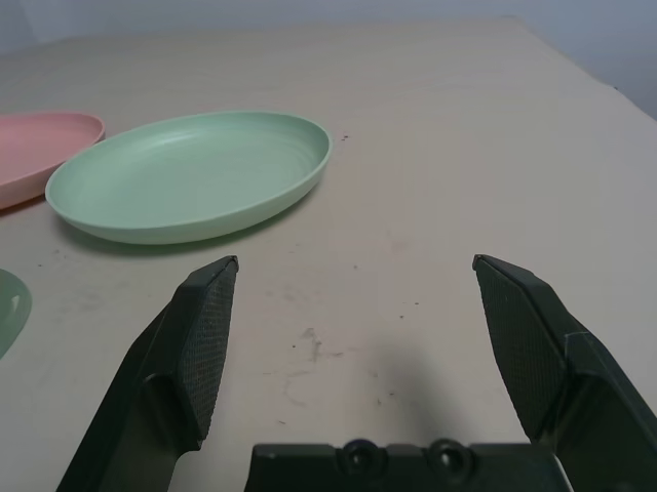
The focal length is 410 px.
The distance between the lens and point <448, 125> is 13.7 inches.
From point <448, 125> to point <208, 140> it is 8.1 inches.
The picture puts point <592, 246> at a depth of 8.3 inches.
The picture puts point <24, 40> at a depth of 32.5 inches.
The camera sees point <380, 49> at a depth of 22.7 inches.
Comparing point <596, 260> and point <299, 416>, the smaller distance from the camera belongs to point <299, 416>.
